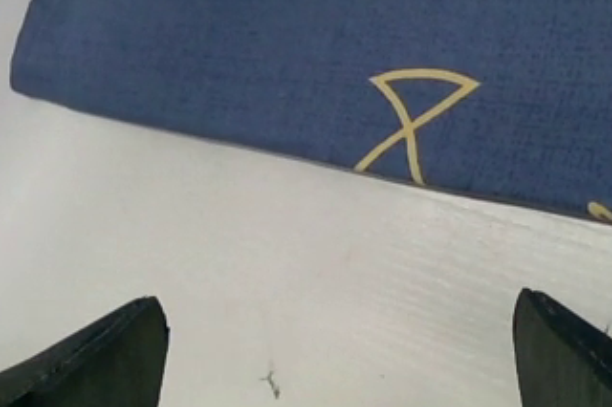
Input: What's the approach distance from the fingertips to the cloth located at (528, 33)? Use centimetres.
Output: 15.4
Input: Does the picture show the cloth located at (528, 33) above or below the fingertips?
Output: above
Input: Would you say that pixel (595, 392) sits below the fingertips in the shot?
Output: yes
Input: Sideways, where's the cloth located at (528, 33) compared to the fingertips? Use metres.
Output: 0.068 right
